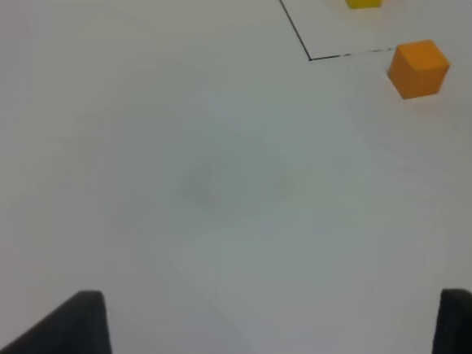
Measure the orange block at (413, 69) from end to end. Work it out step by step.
Actual span ≈ 6.1 cm
Edge pixels: (388, 74), (449, 64)
Span in pixels = √((449 - 388)² + (74 - 64)²) = 62 px
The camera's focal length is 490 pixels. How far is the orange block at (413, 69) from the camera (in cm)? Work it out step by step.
Distance from the camera = focal length × actual span / span in pixels = 490 × 6.1 / 62 = 48.2 cm
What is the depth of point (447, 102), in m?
0.507
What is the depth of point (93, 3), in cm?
58.5
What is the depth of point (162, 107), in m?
0.489
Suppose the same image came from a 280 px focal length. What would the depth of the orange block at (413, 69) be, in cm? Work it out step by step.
Distance from the camera = focal length × actual span / span in pixels = 280 × 6.1 / 62 = 27.5 cm
